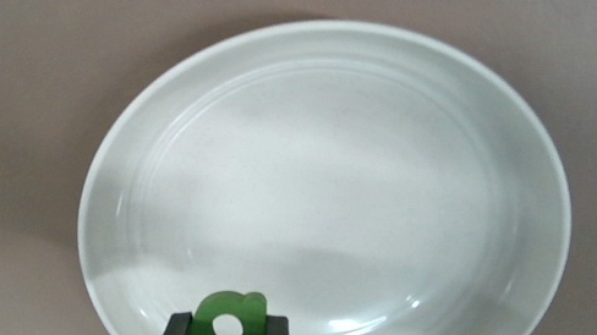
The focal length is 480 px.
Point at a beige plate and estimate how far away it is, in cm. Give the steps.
Location: (357, 181)
Opposite edges: (90, 163), (569, 243)
Apparent size = √((569 - 90)² + (243 - 163)²) = 486 px
Physical size ≈ 18.9 cm
Depth = focal length × physical size / apparent size = 480 × 18.9 / 486 = 18.7 cm
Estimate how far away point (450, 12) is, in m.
0.176
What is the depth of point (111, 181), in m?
0.190
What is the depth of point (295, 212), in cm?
20.9
